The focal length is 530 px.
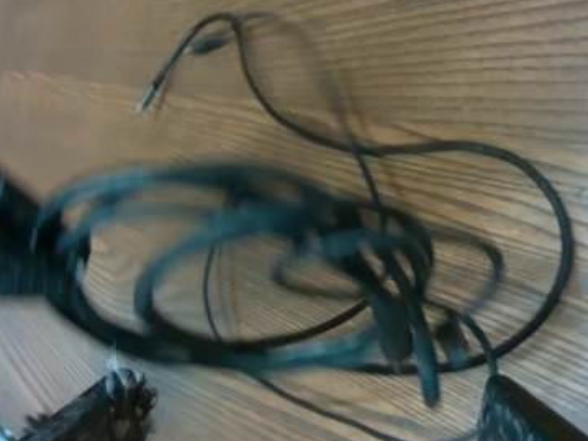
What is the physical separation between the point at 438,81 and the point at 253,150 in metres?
0.160

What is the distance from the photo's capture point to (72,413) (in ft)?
0.251

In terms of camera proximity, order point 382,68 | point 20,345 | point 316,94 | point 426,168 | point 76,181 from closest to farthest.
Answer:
point 426,168 → point 382,68 → point 316,94 → point 76,181 → point 20,345

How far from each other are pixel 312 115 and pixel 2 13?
2.316ft

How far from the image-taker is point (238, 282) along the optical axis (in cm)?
40.8

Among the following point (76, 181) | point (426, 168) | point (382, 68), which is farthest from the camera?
point (76, 181)

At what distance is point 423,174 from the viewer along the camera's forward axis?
308mm

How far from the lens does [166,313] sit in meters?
0.467

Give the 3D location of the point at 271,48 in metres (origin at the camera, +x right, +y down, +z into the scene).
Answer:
(-0.017, -0.135, 0.415)

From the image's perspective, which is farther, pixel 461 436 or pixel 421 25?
pixel 421 25

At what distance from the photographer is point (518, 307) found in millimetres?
262

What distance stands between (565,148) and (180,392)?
1.118 feet

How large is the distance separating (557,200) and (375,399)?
153 millimetres

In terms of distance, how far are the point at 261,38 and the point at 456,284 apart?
0.836 feet

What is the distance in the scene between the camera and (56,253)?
138 mm

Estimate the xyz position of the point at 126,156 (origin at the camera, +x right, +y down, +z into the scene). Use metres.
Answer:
(-0.169, -0.065, 0.547)

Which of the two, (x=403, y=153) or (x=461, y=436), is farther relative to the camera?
(x=403, y=153)

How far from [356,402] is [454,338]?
7.8 cm

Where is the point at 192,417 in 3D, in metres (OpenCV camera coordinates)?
(-0.079, 0.155, 0.427)

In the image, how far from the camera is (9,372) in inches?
26.82

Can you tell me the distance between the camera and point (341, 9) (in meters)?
0.369

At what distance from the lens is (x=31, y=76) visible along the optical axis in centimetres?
76.0

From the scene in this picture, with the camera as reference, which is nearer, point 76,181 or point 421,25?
point 421,25
